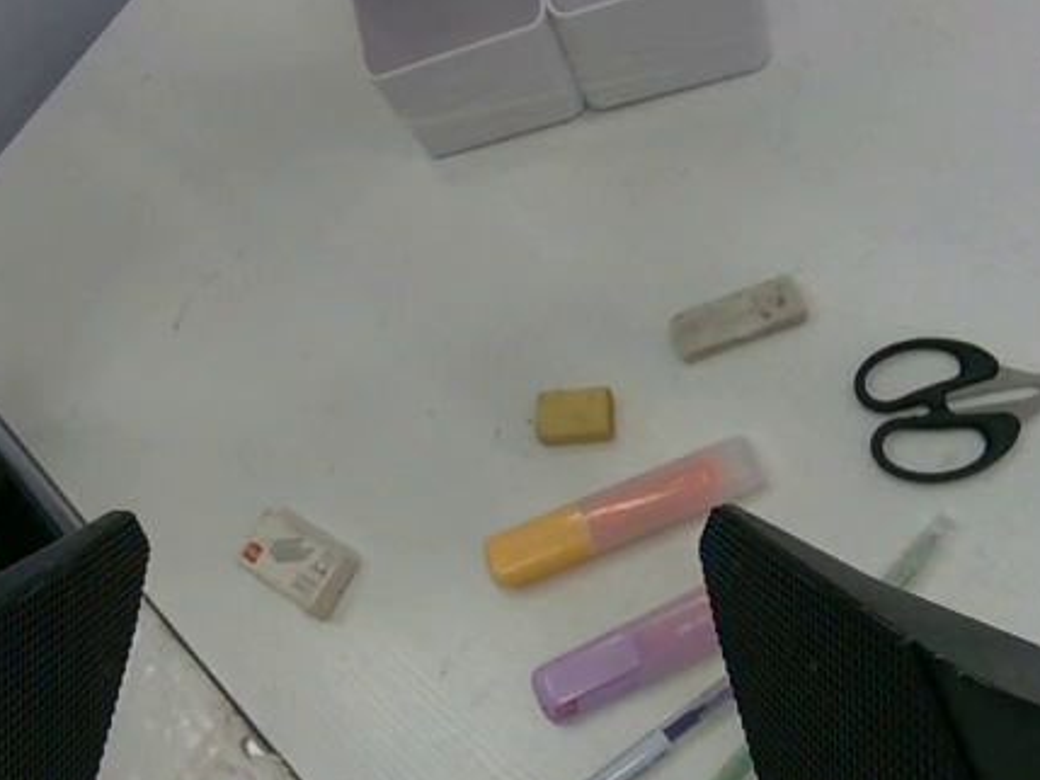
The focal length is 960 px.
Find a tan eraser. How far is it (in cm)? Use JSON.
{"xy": [575, 415], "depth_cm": 41.4}
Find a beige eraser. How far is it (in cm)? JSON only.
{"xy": [740, 316], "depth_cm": 40.5}
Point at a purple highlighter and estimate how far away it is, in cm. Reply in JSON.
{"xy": [626, 652], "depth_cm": 36.6}
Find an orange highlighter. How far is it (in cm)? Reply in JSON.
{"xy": [619, 512], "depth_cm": 38.8}
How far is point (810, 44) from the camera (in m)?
0.453
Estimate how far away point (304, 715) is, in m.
0.426
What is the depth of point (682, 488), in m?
0.383
